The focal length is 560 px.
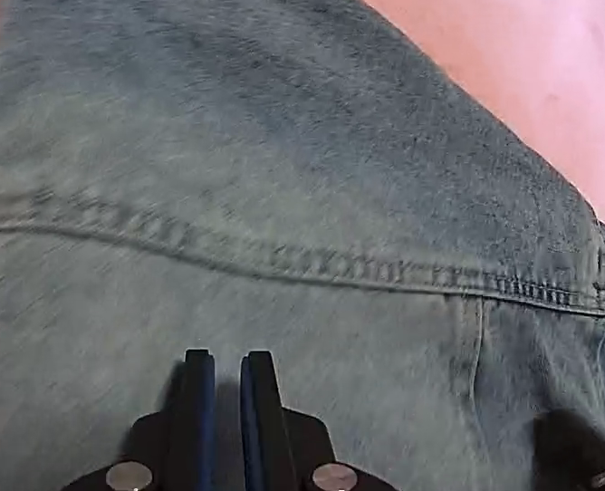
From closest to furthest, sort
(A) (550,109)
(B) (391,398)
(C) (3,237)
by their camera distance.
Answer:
(C) (3,237)
(B) (391,398)
(A) (550,109)

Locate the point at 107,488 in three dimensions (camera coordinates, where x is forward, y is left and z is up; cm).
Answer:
(7.1, 2.7, -3.5)

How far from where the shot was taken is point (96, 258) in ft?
0.39

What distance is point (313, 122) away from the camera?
166mm

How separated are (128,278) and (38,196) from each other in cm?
2.9

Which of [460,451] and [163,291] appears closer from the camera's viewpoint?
[163,291]

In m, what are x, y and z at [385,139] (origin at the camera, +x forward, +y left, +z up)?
(0.183, -0.028, 0.035)

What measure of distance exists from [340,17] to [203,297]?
0.384ft

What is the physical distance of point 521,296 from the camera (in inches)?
7.86

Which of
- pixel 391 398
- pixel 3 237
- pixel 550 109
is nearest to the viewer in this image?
pixel 3 237

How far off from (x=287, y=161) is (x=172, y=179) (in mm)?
36

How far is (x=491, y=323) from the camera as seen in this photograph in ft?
0.61

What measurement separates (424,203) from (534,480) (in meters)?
0.11

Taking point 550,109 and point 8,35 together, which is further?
point 550,109

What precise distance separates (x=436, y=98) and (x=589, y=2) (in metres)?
0.43

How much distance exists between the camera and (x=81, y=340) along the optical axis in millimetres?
112

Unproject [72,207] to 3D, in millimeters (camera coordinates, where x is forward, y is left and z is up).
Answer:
(120, 52, 9)

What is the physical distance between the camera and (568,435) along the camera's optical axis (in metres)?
0.19

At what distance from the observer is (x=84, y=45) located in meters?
0.14

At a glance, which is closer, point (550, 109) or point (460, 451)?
point (460, 451)

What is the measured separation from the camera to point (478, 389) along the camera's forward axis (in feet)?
0.58

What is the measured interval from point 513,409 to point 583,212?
0.372ft

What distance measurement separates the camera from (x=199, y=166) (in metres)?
0.14
